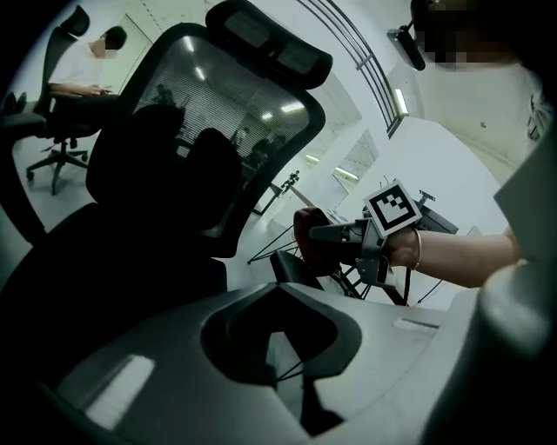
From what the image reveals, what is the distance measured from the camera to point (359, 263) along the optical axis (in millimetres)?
197

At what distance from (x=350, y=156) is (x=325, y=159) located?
7.728 feet

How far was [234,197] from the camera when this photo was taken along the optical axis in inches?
12.19

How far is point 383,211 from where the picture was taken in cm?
15.9

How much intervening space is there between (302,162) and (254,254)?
5430mm

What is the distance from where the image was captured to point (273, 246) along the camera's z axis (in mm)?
1583

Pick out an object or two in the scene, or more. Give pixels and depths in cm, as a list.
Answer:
- chair [173, 173]: 23.5 cm
- cloth [312, 243]: 26.1 cm

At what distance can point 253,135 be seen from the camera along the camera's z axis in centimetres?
28.1

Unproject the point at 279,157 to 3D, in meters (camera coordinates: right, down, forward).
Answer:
(0.005, -0.163, 0.324)

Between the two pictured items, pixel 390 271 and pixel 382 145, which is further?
pixel 382 145

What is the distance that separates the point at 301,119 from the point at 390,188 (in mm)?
295

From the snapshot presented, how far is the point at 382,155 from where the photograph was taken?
2.07 meters

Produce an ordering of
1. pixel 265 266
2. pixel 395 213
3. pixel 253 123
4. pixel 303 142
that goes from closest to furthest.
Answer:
pixel 395 213
pixel 253 123
pixel 303 142
pixel 265 266

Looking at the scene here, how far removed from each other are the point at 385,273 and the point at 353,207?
96.03 inches

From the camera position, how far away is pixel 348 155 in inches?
141.45

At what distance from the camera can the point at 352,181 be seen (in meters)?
4.43

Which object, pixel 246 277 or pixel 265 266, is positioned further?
pixel 265 266

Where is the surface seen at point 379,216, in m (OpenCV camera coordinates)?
(0.145, -0.004, 0.161)
